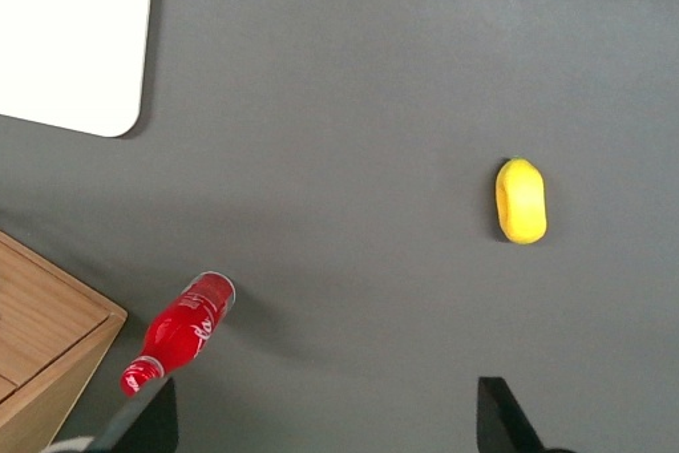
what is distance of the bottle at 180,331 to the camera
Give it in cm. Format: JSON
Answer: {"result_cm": 46.1}
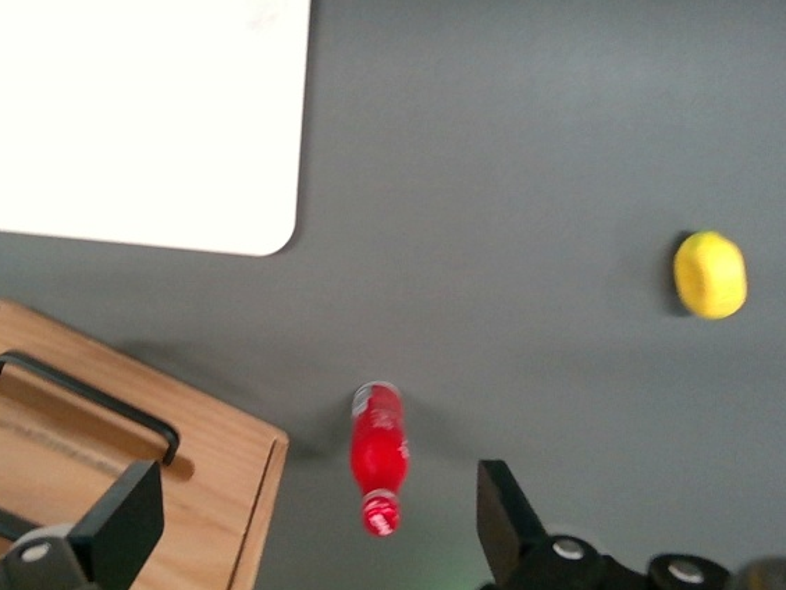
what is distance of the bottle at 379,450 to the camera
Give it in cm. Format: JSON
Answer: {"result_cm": 46.2}
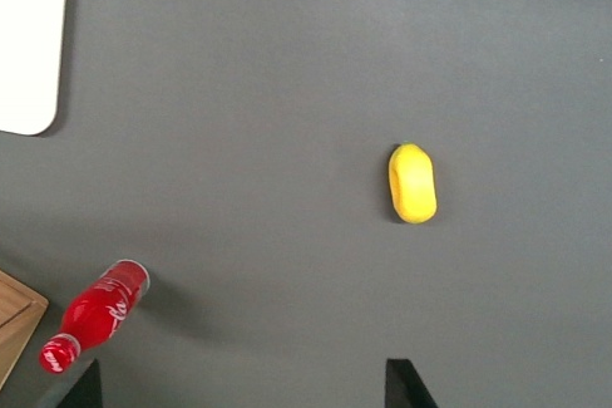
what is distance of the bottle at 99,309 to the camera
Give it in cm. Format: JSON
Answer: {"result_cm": 46.7}
